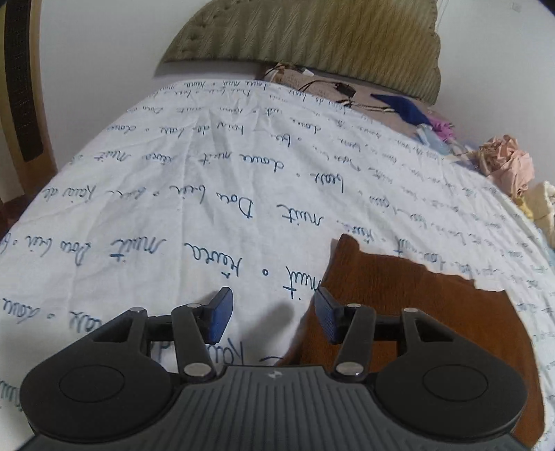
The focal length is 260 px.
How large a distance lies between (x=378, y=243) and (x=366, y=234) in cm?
1.6

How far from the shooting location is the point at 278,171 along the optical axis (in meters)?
0.270

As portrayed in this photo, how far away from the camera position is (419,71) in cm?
132.3

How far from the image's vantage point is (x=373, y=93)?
1029mm

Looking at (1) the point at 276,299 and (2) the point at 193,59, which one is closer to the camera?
(1) the point at 276,299

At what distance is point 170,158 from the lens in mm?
258

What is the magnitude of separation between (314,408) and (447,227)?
0.402 metres

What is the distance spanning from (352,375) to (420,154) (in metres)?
0.521

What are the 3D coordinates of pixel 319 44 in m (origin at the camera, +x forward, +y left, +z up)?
(0.870, -0.188, 0.784)

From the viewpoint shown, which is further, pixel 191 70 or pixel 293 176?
pixel 191 70

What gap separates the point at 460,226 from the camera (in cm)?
36.3

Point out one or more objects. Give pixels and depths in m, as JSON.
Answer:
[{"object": "blue cloth", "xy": [402, 106], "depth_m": 0.915}, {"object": "padded olive headboard", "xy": [312, 38], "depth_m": 0.831}, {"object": "brown knit garment", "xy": [440, 294], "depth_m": 0.234}]

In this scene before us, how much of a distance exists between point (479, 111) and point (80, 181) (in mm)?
2439

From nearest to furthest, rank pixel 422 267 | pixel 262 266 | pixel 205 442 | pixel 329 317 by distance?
pixel 205 442 → pixel 329 317 → pixel 262 266 → pixel 422 267

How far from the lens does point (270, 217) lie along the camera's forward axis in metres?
0.224

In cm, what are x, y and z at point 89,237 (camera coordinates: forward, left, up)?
(17.2, 14.9, -0.4)

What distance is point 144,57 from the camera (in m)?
0.618

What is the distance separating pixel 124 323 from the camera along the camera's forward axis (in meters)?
0.077
